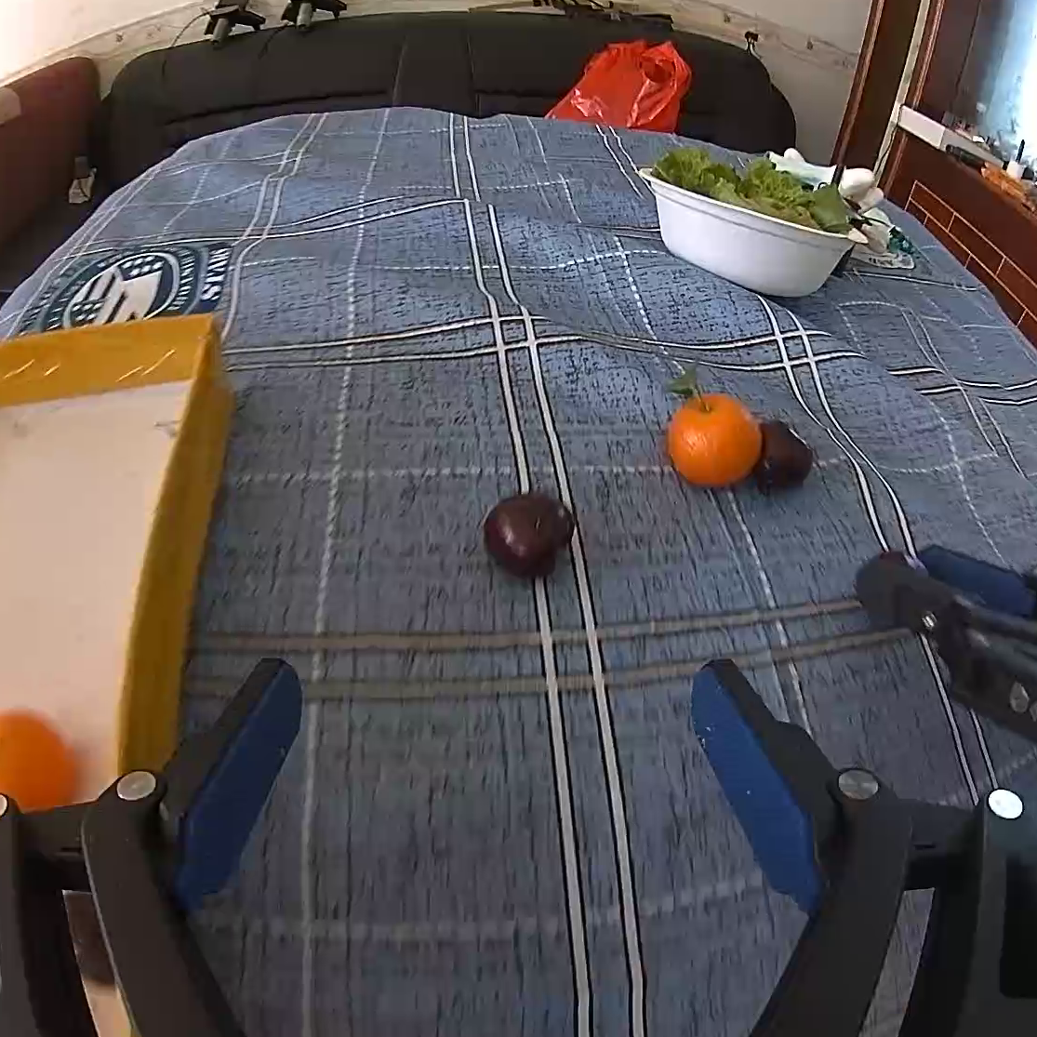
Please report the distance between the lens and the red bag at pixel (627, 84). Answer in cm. The camera is 82.1 centimeters from the red bag at pixel (627, 84).
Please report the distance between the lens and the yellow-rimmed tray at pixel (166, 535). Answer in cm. The camera is 14.9 centimeters from the yellow-rimmed tray at pixel (166, 535).
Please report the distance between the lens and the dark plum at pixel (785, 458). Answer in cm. The camera is 21.3 centimeters from the dark plum at pixel (785, 458).
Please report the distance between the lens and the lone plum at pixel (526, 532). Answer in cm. The camera is 18.0 centimeters from the lone plum at pixel (526, 532).
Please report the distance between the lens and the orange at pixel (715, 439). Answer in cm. The camera is 20.3 centimeters from the orange at pixel (715, 439).
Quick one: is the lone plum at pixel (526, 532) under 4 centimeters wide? Yes.
